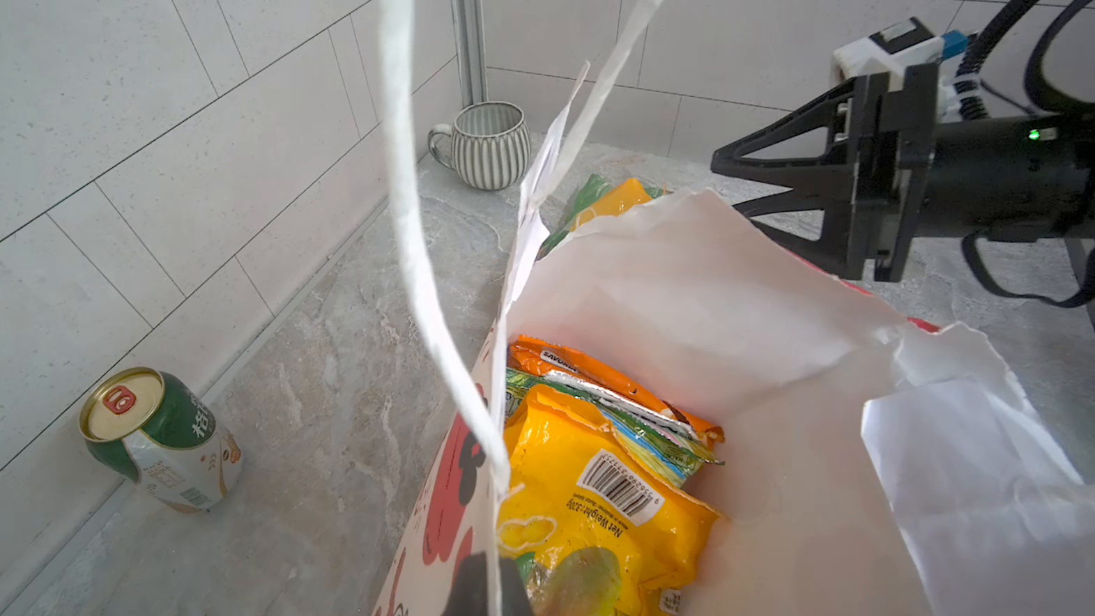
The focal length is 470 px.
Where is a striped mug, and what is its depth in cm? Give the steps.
Position in the image: (485, 154)
Endpoints: (449, 168), (526, 123)
Size in the image = √((526 - 449)² + (168 - 123)²) = 89 px
True size ≈ 11.2 cm
Depth = focal length × true size / size in the image = 470 × 11.2 / 89 = 59.1 cm
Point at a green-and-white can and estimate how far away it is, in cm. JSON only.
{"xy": [150, 430], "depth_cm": 30.9}
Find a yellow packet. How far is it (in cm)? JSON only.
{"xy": [601, 534], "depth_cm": 25.0}
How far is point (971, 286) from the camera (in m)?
0.46
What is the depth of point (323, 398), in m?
0.44
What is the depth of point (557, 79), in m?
0.72
